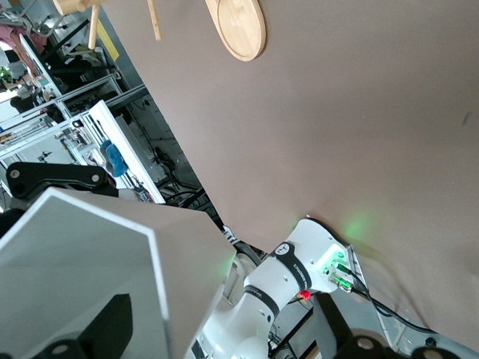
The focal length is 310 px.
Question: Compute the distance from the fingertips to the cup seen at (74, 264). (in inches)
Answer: about 3.5 inches

